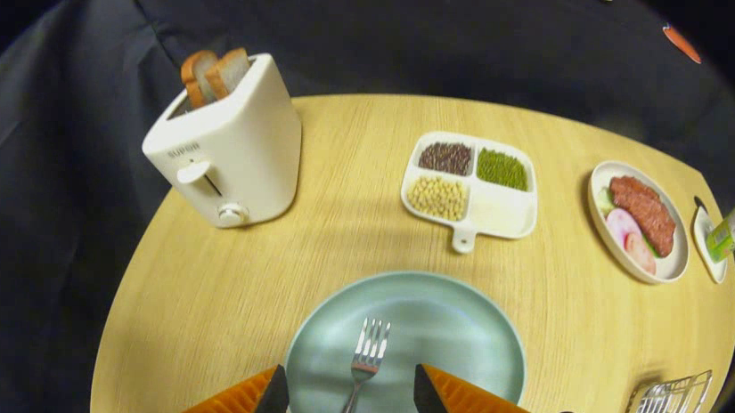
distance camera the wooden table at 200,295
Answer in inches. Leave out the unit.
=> 11.5
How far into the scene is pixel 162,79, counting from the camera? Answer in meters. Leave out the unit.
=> 0.523
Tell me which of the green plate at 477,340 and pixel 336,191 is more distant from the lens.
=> pixel 336,191
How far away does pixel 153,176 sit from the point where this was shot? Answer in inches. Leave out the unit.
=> 25.5
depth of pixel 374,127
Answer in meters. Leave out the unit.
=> 0.464
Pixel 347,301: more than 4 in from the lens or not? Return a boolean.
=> True
